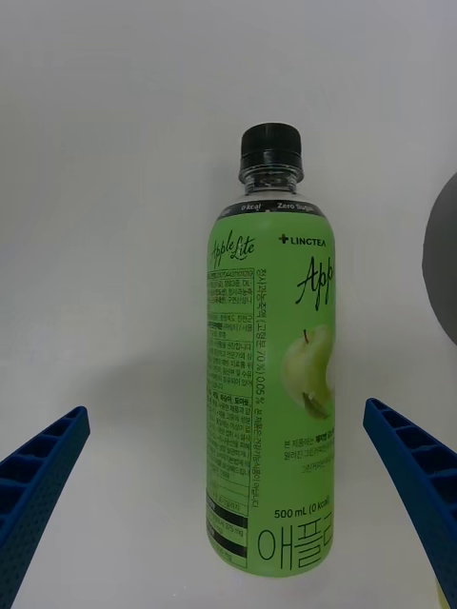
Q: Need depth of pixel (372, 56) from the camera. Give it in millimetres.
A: 238 millimetres
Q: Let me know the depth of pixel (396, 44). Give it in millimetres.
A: 242 millimetres
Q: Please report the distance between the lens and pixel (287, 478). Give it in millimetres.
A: 158 millimetres
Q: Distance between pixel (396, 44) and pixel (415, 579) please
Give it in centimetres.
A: 35.6 centimetres
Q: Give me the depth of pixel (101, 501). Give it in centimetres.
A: 20.1 centimetres
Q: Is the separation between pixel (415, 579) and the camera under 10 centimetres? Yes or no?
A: No
